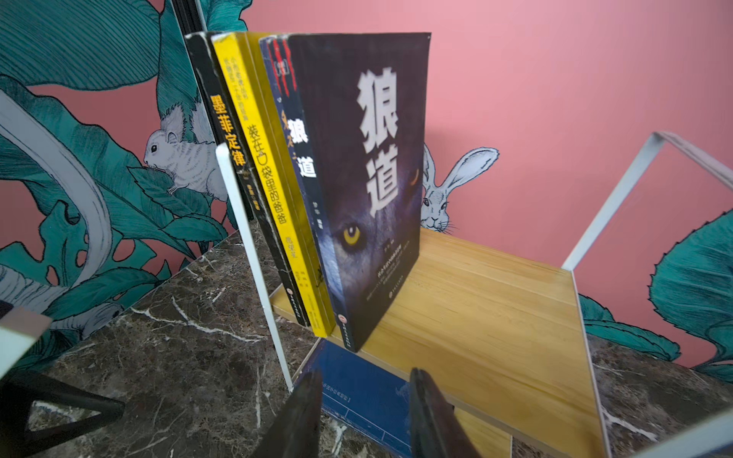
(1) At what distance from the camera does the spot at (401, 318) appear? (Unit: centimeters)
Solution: 25.4 centimeters from the camera.
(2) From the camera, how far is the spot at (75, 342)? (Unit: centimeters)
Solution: 49.7 centimeters from the camera.
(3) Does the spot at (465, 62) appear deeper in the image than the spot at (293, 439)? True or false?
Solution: true
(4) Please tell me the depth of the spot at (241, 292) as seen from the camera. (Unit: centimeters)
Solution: I'd say 54.6 centimeters.
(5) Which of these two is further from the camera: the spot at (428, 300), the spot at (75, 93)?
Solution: The spot at (75, 93) is the more distant one.
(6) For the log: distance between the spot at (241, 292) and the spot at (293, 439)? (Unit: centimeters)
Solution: roughly 54.5 centimeters
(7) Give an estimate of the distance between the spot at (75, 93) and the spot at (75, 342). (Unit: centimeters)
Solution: The distance is about 42.7 centimeters.
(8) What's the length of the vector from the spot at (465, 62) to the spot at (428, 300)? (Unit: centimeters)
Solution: Roughly 33.7 centimeters in a straight line.
